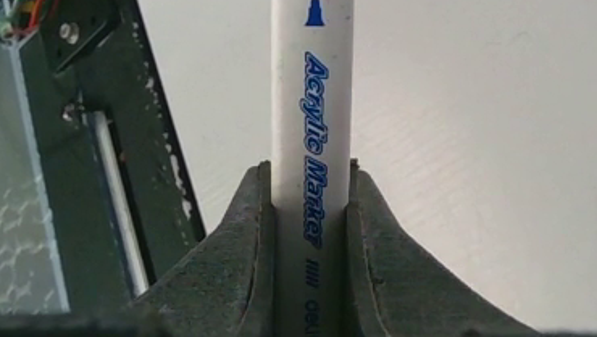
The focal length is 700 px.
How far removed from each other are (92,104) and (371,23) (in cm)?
21.6

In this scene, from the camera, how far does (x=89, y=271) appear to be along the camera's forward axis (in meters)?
0.439

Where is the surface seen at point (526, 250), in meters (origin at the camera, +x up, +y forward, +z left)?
(-0.032, 0.277, -0.091)

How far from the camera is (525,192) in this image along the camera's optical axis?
27.8cm

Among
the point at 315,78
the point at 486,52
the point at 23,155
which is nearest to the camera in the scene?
the point at 315,78

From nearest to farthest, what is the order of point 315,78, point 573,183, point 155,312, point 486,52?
point 155,312 → point 315,78 → point 573,183 → point 486,52

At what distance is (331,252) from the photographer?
11.5 centimetres

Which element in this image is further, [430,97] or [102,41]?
[102,41]

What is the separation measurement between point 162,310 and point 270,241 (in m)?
0.030

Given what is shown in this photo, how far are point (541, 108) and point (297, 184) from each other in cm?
19.2

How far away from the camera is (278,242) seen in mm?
111

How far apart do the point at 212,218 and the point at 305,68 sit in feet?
0.931

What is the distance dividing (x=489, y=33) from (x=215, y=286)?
0.234m

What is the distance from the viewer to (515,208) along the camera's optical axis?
0.920ft

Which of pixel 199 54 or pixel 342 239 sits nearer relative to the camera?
pixel 342 239

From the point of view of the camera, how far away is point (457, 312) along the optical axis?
0.079 metres

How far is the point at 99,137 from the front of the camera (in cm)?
44.9

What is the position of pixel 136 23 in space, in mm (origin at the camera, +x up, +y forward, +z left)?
(92, 435, 102)

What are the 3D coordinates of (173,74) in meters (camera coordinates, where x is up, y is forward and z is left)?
(0.056, 0.412, 0.074)

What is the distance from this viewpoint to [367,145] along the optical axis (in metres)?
0.326

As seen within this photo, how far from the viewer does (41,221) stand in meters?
0.478
